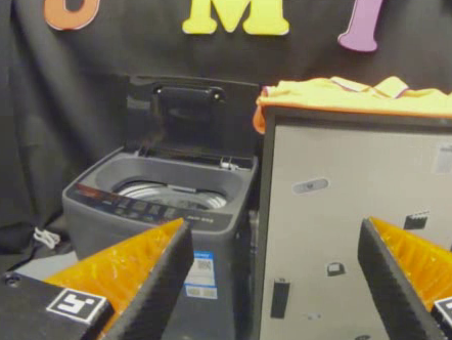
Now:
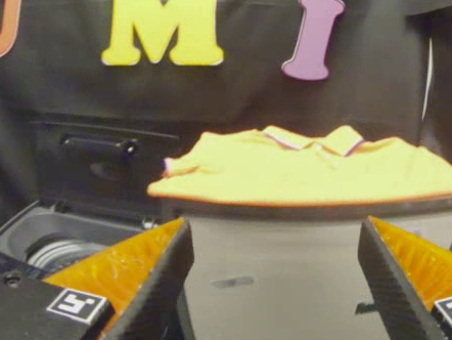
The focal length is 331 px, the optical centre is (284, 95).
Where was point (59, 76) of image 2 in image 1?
[140, 44]
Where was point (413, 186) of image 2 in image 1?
[448, 111]
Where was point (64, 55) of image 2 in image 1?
[146, 26]
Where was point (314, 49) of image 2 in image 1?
[365, 25]
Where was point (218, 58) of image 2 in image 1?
[284, 29]
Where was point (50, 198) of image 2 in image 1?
[134, 144]
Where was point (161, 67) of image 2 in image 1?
[234, 36]
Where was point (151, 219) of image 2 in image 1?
[228, 159]
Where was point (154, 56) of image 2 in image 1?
[230, 27]
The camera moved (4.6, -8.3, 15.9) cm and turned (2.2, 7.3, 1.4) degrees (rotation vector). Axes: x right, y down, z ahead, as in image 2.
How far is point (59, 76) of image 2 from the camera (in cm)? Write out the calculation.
Same point in image 1: (140, 44)
Lens distortion: too large to triangulate
Depth by eye ~ 84.9 cm
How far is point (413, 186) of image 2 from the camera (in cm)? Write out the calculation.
Same point in image 1: (448, 111)
Lens distortion: too large to triangulate
Depth by eye ~ 35.3 cm
